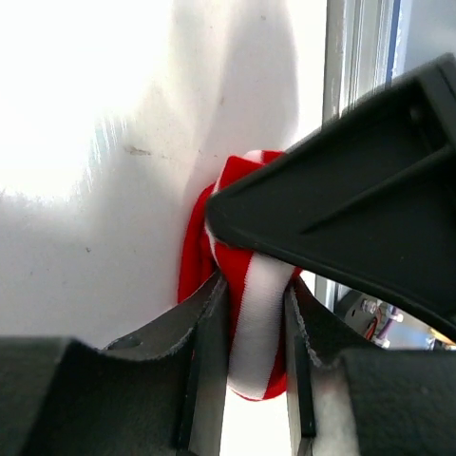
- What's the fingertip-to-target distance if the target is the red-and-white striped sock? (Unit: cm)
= 3.0
